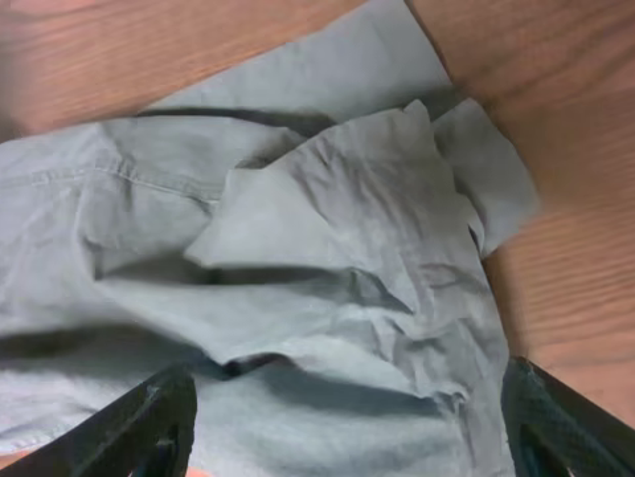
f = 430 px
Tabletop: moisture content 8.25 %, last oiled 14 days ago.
1. Between the spot at [375, 288] and the spot at [282, 36], what's closest to the camera?
the spot at [375, 288]
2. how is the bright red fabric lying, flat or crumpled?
The fabric is grey, not red, and it's lying crumpled.
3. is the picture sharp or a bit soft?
A bit soft
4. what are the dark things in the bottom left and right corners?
Black gripper fingers
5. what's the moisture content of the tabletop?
The tabletop's moisture content is 8.25 %.
